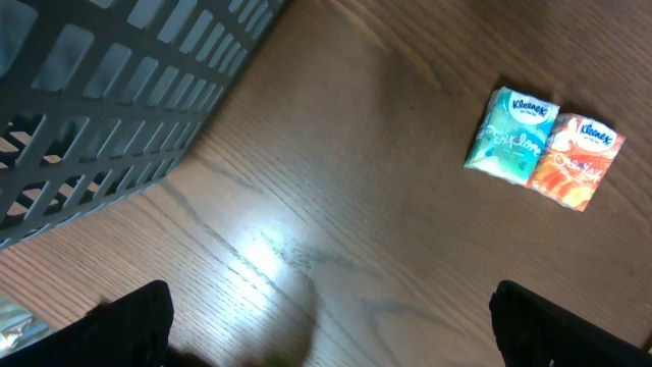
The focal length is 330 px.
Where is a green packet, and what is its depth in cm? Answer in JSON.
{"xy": [520, 118], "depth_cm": 28.1}
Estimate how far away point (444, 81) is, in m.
0.310
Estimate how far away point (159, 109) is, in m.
0.215
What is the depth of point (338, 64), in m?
0.315
